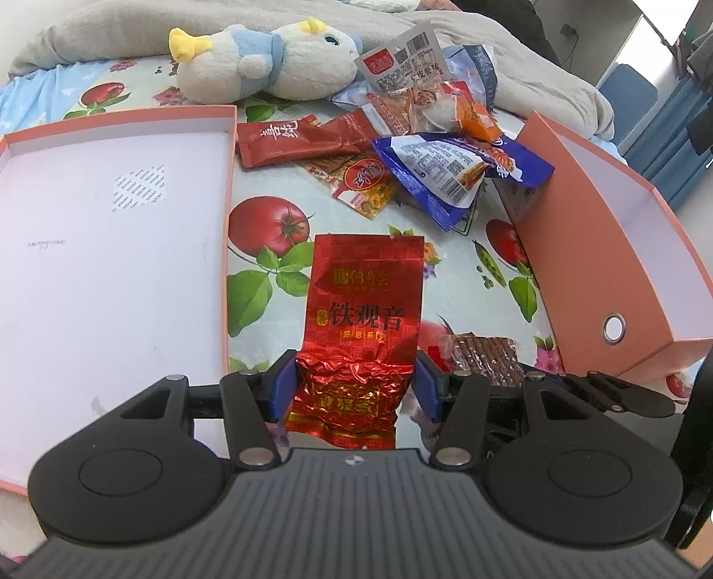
depth excess of the spot at x=624, y=204 over the spot at x=587, y=299: 191 mm
the spot at x=138, y=72 to the spot at x=587, y=299 straight line: 640 mm
dist the spot at x=399, y=284 to the spot at x=194, y=149: 263 mm
